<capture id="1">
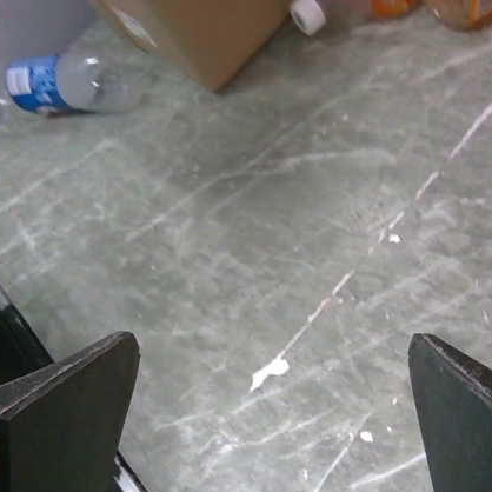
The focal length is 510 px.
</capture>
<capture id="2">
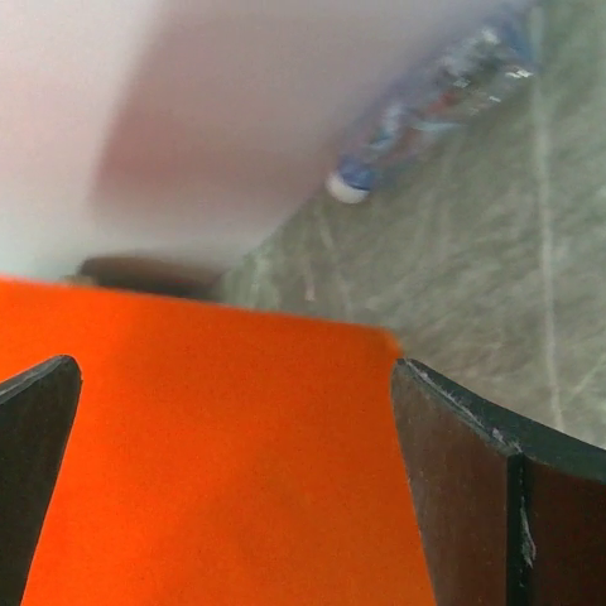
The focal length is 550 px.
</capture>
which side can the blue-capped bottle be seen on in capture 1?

left

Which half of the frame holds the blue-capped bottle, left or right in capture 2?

right

